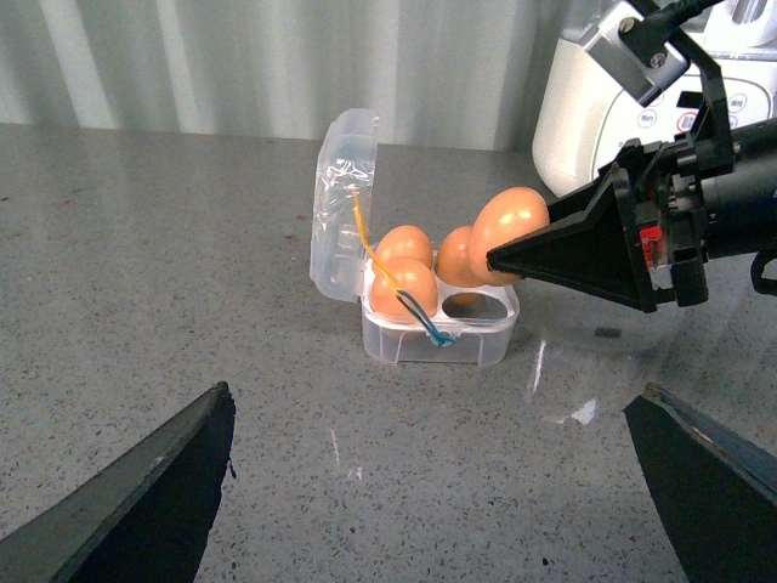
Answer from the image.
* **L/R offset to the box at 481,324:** right 4.7 cm
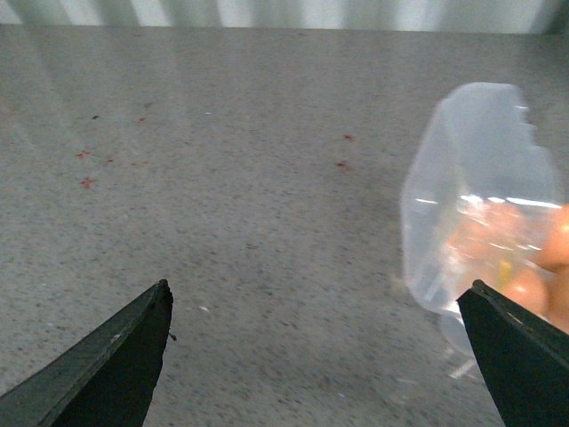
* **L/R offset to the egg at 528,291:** right 11.9 cm
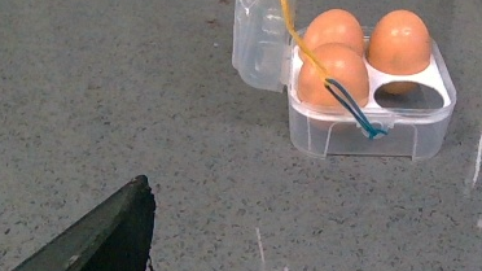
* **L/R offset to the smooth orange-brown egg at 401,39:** right 4.3 cm
